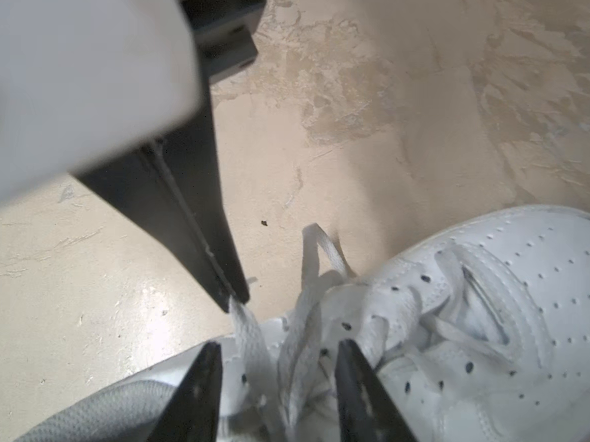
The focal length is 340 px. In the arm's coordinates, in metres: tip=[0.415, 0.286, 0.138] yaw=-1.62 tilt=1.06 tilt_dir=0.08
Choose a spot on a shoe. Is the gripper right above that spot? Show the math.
Shoe: pixel (496, 324)
Spot straight below the gripper: (284, 368)
Offset right in the picture ≈ 0.075 m
Offset up in the picture ≈ 0.015 m
Picture right, in the arm's axes = (cos(yaw), sin(yaw)) = (cos(-1.62), sin(-1.62)) = (-0.049, -0.999)
Picture up, in the arm's axes = (-sin(yaw), cos(yaw)) = (0.999, -0.049)
Move = offset right × picture right + offset up × picture up = 0.075 × (-0.049, -0.999) + 0.015 × (0.999, -0.049) = (0.011, -0.076) m
New position = tip + move = (0.415, 0.286) + (0.011, -0.076) = (0.426, 0.210) m
Distance to move = √(0.011² + (-0.076)²) = 0.077 m
Lined up (within 0.02 m)? 0.077 ≥ 0.02, so no
